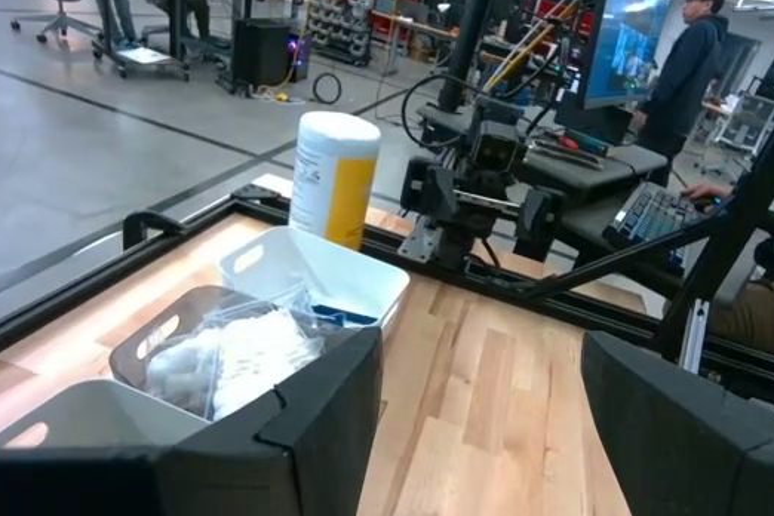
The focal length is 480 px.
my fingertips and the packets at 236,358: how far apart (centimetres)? about 38.0 centimetres
